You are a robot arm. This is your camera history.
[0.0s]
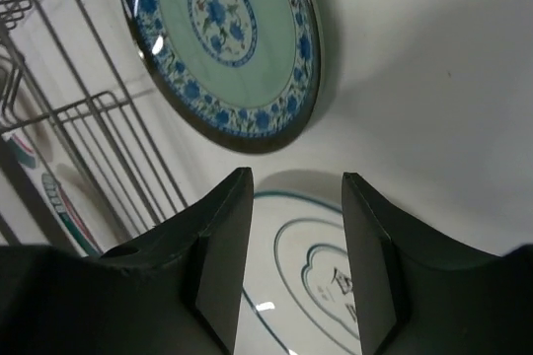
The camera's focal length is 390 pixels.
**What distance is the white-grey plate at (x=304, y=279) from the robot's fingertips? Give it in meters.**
0.163

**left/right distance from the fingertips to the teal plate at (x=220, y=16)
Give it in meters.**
left by 0.041

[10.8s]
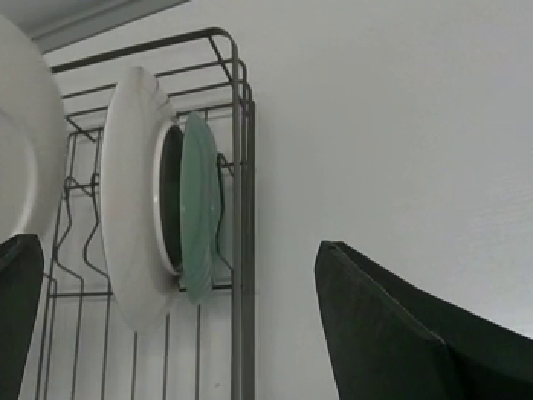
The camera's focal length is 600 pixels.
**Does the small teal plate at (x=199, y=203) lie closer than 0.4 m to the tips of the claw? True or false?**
True

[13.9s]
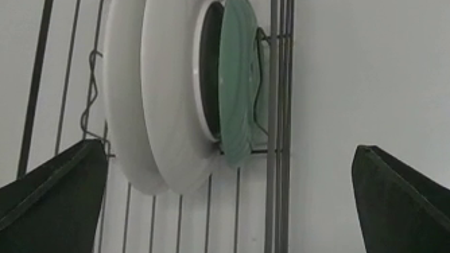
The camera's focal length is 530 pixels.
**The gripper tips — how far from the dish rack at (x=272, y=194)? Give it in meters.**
0.338

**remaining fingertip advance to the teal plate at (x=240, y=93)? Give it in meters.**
0.171

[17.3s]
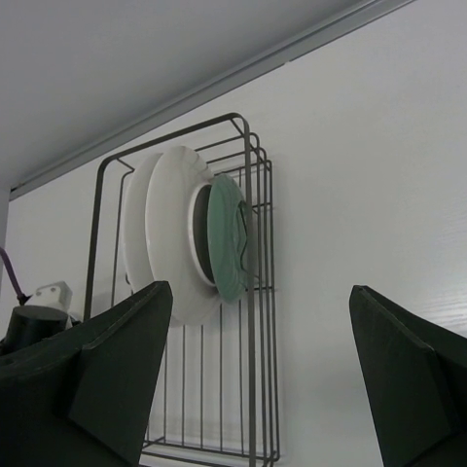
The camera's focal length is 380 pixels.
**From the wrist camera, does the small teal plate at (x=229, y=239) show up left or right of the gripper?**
left

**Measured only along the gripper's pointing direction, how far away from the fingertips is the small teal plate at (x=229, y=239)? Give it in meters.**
0.179

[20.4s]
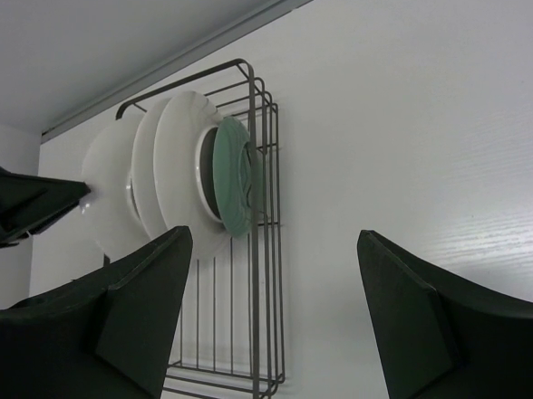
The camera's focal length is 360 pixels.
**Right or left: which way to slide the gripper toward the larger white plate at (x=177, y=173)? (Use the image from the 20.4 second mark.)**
left

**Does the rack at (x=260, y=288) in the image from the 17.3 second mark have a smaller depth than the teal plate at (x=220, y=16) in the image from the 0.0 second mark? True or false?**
False

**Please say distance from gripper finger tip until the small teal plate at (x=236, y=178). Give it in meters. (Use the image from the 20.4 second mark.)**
0.254

